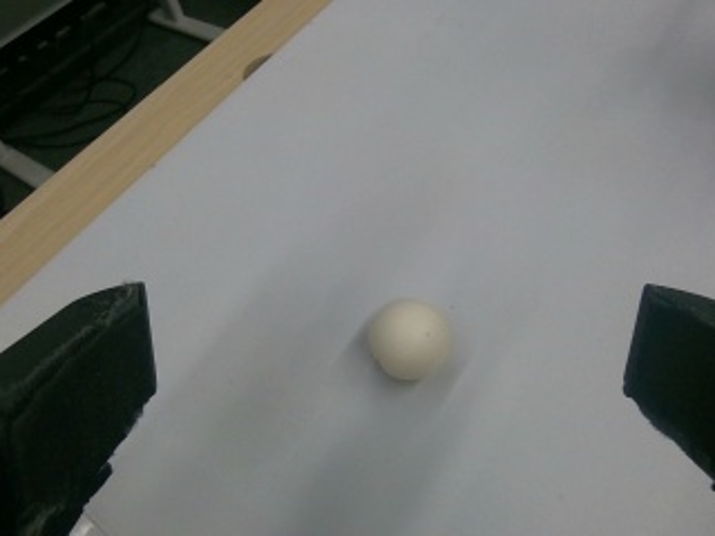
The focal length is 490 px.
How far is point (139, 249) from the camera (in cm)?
32.6
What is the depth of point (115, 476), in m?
0.248
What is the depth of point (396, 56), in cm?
39.9
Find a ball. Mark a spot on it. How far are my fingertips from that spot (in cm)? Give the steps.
Where the fingertips would meet: at (387, 300), depth ≈ 11.4 cm
Ball: at (412, 338), depth ≈ 22.8 cm
Forward = object depth - fingertip depth = 22.8 - 11.4 = 11.4 cm
Right of the fingertips ≈ 2.1 cm
Down from the fingertips ≈ 2.5 cm
Straight-line distance = √(forward² + right² + down²) = √(11.4² + 2.1² + 2.5²) = 11.9 cm
